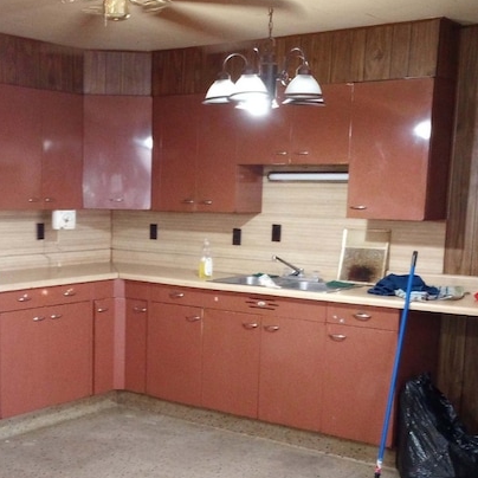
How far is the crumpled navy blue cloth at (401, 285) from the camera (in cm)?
444.1
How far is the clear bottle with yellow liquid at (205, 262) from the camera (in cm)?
537.9
